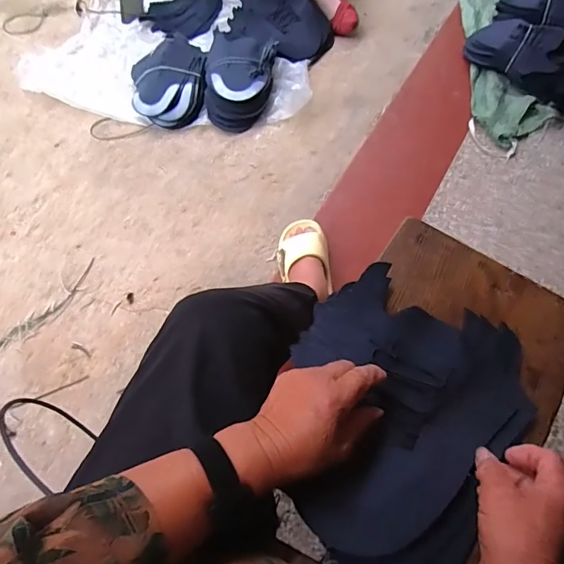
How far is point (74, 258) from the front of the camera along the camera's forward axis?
1044mm

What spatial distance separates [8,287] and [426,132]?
1073 millimetres

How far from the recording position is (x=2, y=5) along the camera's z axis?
57.46 inches

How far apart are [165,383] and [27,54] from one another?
1.345 metres

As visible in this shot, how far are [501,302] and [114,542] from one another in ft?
1.403

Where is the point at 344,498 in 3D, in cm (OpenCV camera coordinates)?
(5.4, 18.7, 38.1)

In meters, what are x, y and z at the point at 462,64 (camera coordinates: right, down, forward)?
(0.508, -0.609, 1.251)

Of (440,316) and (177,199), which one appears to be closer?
(440,316)

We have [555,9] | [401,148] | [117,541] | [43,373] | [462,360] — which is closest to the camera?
[117,541]

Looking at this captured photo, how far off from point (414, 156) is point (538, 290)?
0.658m

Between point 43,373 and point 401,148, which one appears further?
point 401,148

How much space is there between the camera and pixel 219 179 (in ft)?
3.735

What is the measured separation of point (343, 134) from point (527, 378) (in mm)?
975

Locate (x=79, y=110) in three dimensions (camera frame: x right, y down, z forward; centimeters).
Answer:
(-57.5, -48.5, 127.9)

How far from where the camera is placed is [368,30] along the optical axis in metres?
1.362

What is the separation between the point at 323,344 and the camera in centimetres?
44.7

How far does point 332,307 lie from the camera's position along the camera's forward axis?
1.515 feet

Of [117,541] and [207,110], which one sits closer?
[117,541]

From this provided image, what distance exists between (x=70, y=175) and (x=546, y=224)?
1.175 m

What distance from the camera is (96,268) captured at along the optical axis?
102.3 cm

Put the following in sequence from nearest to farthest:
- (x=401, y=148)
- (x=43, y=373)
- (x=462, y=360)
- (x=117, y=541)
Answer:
1. (x=117, y=541)
2. (x=462, y=360)
3. (x=43, y=373)
4. (x=401, y=148)

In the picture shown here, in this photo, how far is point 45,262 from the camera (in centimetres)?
103.9

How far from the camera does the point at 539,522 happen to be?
30.3 centimetres
